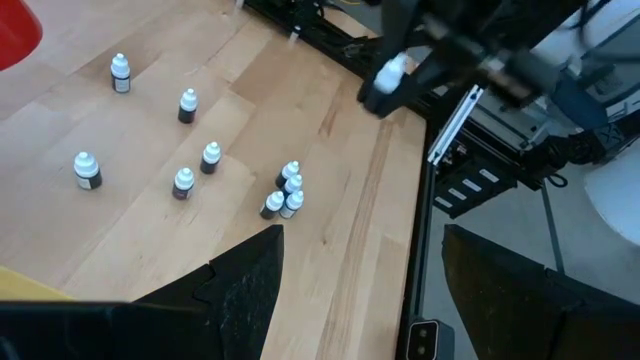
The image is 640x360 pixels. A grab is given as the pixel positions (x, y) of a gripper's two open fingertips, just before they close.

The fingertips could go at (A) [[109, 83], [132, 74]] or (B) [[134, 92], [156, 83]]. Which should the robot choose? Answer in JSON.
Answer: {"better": "A", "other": "misses"}

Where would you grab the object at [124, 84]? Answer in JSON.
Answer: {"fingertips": [[109, 94], [130, 62]]}

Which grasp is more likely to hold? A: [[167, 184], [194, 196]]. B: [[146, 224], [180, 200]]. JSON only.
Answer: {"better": "A", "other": "finger_hits_object"}

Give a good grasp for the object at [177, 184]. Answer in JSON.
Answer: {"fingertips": [[162, 186], [200, 193]]}

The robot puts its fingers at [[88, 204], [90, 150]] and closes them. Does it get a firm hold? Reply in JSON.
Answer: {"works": true}

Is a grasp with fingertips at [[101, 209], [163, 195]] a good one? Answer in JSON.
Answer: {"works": false, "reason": "misses"}

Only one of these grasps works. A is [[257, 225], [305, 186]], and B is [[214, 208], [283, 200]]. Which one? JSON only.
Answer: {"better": "A", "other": "finger_hits_object"}

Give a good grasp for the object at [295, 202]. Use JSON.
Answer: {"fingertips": [[245, 198], [309, 206]]}

